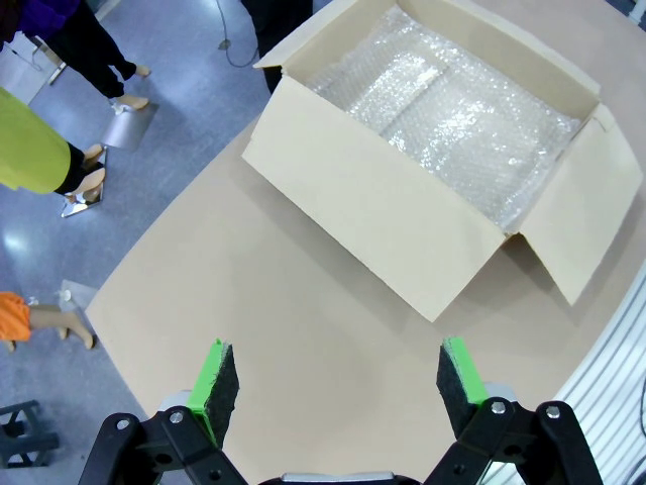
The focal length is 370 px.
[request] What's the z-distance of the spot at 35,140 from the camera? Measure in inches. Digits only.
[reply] 45.2
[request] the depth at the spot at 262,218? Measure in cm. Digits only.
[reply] 50.8
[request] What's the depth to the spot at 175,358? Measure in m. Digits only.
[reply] 0.484
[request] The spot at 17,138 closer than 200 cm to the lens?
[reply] yes
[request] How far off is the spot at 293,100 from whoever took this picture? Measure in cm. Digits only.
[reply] 44.2
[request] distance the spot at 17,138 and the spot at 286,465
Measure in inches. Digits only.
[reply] 58.8
